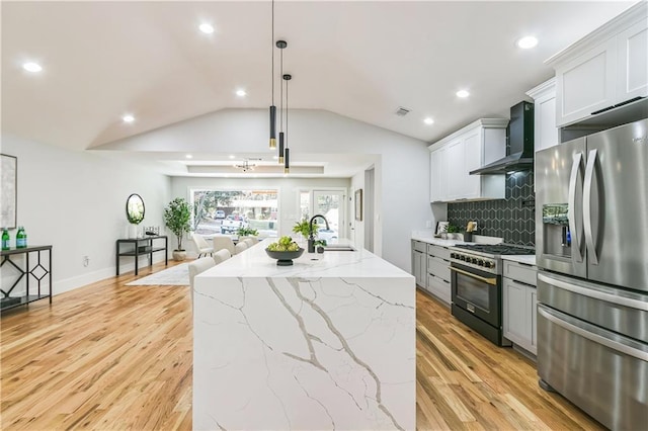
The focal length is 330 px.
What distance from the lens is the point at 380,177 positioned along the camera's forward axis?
5555 mm

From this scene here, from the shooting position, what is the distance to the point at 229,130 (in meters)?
5.28

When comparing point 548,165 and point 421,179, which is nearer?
point 548,165

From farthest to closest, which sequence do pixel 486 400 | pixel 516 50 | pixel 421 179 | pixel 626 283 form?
pixel 421 179 → pixel 516 50 → pixel 486 400 → pixel 626 283

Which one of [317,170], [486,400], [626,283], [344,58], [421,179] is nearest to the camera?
[626,283]

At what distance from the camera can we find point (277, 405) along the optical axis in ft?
5.96

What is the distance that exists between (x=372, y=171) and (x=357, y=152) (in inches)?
91.4

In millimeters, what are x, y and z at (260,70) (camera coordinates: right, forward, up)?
(-762, 3998, 1750)

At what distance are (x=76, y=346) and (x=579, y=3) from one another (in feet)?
16.1

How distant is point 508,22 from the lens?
261 cm

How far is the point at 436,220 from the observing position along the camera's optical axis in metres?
5.57

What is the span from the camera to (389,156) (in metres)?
5.45

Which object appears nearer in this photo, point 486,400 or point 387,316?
point 387,316

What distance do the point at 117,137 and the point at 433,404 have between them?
18.0ft

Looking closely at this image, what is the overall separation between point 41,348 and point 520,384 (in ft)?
13.2

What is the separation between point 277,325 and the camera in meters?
1.82

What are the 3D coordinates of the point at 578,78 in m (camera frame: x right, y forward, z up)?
(1.73, 2.25, 0.93)

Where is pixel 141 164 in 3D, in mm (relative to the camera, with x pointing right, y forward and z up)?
(-4099, 7445, 1147)

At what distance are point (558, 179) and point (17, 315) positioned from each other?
18.8 ft

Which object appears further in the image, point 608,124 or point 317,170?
point 317,170

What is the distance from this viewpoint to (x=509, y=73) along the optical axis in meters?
3.19

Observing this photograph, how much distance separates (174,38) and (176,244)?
6994 mm

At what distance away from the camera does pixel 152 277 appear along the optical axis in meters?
6.27
